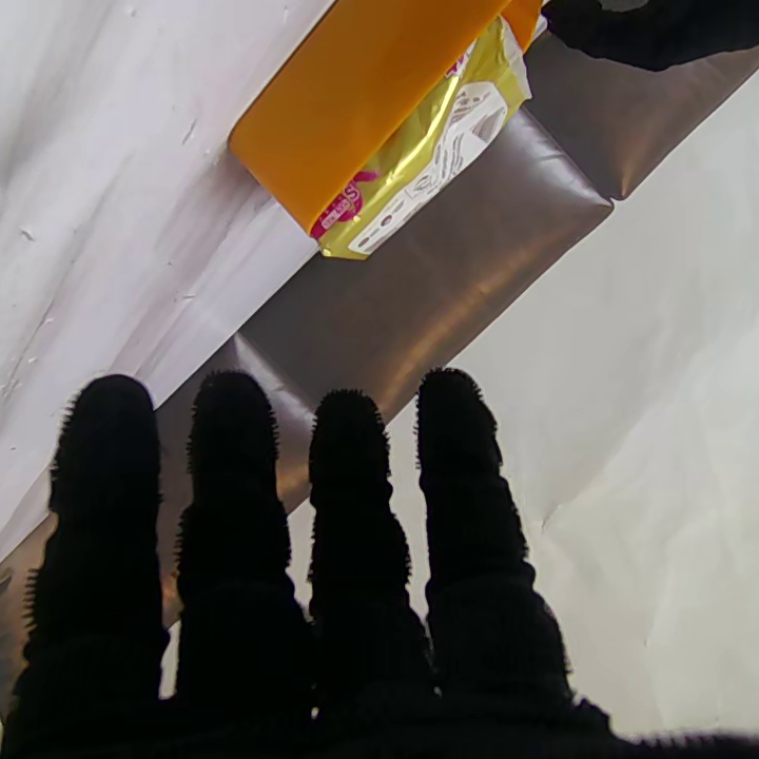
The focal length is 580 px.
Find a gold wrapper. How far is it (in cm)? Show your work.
Position in the image: (450, 128)
Endpoints: (336, 256), (519, 50)
Size in the image = √((519 − 336)² + (256 − 50)²) = 276 px
Actual size ≈ 13.5 cm
Distance from the camera = focal length × actual size ÷ size in the image = 580 × 13.5 ÷ 276 = 28.4 cm
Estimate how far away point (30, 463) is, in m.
0.424
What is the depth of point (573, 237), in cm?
62.3
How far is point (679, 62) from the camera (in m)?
0.266
